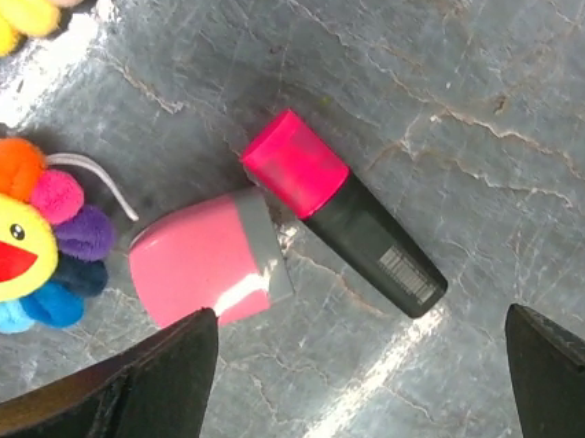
Question: Sideways distance, fingertips to the flower toy at (x=15, y=246), in millimetres?
Answer: 109 millimetres left

Question: How far should the end effector advance along its axis to be level with the flower toy at (x=15, y=246), in millimetres?
Answer: 29 millimetres

